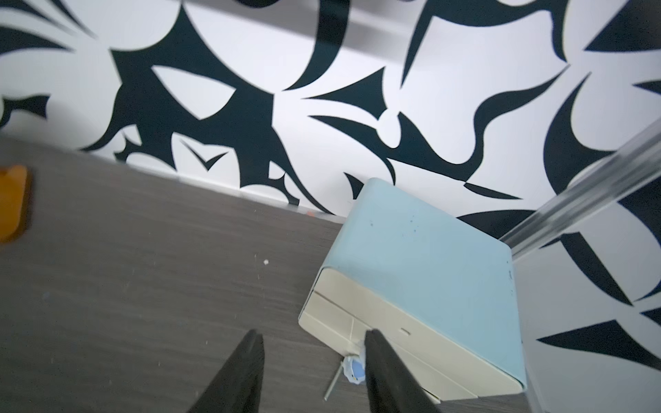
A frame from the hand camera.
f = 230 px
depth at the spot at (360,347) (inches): 10
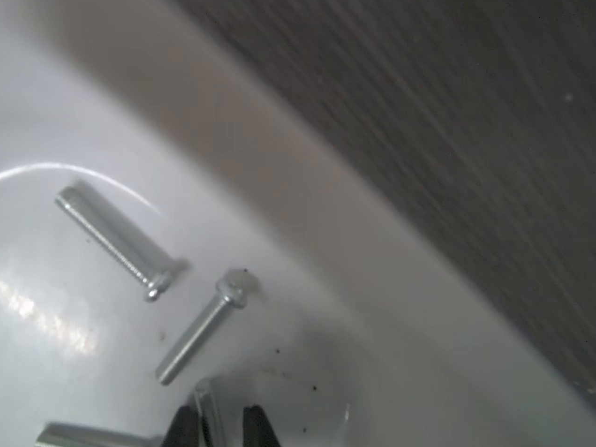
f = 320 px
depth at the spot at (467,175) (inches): 4
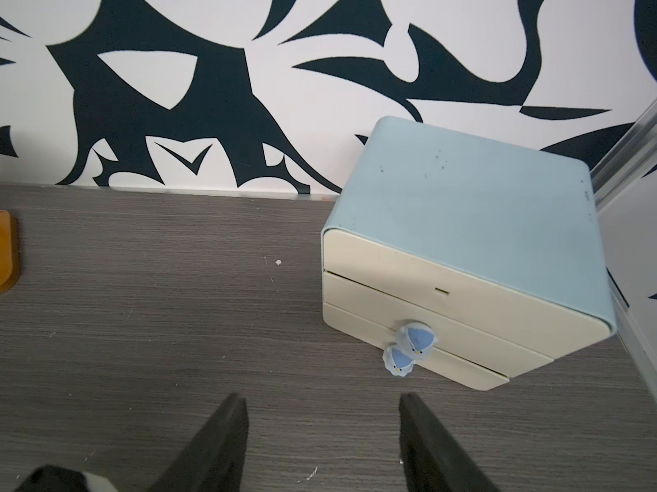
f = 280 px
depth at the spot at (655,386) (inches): 11
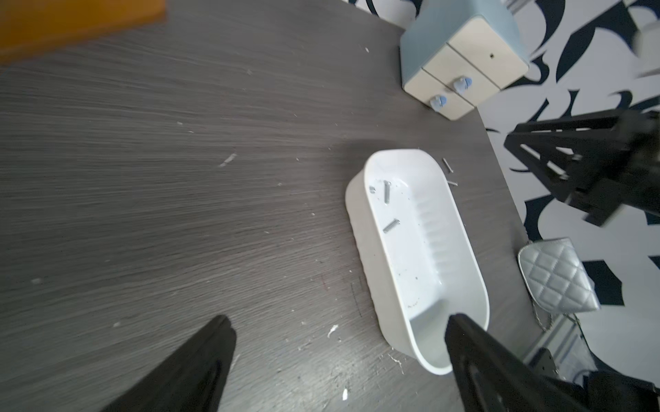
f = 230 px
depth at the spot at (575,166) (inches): 8
